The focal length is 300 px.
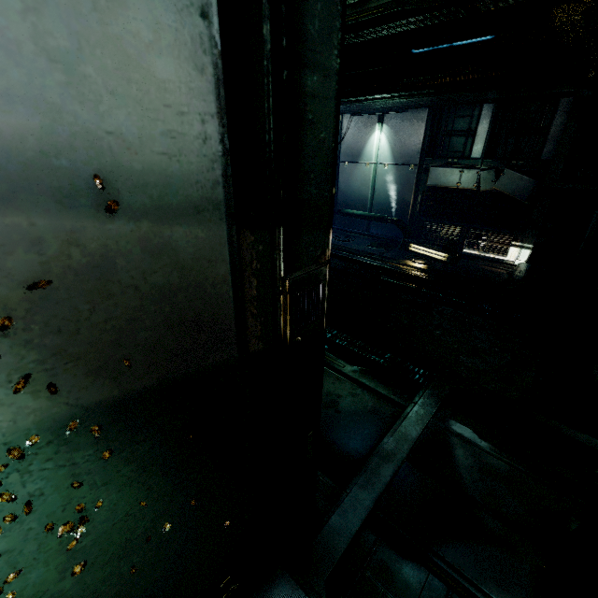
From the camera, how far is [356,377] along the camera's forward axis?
4.54 metres

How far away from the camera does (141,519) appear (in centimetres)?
96

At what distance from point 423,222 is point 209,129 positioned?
11595mm

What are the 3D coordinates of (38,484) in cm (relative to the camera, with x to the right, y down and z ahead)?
(-60, 43, 69)

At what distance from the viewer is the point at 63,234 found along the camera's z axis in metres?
0.58

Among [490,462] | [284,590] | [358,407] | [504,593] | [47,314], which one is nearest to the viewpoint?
[47,314]

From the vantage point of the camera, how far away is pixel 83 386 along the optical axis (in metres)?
0.70

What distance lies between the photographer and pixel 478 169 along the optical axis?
9.35 meters

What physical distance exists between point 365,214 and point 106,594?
12.2 meters

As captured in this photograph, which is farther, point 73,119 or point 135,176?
point 135,176

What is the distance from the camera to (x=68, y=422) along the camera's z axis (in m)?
0.70

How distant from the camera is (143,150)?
64cm

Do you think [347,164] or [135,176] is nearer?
[135,176]

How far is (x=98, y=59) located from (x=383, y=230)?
12470 mm

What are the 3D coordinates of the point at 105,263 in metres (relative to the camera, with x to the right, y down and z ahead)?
(-0.42, -0.08, 0.65)

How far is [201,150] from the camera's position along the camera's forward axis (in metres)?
0.73

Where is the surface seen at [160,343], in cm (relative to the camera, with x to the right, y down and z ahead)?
(-38, 12, 81)

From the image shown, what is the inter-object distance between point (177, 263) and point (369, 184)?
40.8 ft

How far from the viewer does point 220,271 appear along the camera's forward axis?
884 mm

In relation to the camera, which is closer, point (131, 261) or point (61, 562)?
point (131, 261)

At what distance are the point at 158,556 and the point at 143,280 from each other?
1031mm

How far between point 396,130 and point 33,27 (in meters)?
12.2

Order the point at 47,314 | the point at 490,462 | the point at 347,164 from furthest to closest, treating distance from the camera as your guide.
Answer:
the point at 347,164
the point at 490,462
the point at 47,314
